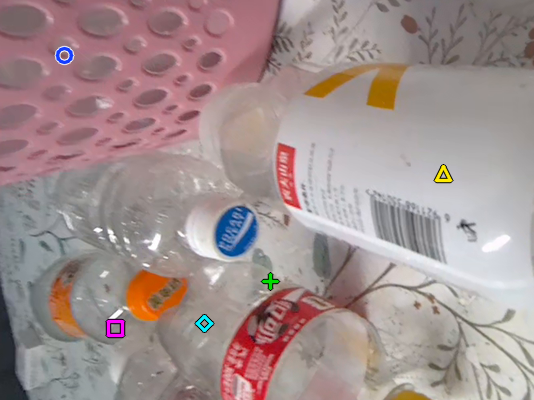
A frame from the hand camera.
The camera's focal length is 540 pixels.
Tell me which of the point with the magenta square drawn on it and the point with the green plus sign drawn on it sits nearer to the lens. the point with the green plus sign drawn on it
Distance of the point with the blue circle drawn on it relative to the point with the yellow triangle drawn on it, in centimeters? 15.9 centimetres
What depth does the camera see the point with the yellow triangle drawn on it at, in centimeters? 13.4 centimetres
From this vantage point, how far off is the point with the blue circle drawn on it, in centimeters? 23.1 centimetres
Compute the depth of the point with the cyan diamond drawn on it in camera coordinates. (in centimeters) 31.6 centimetres
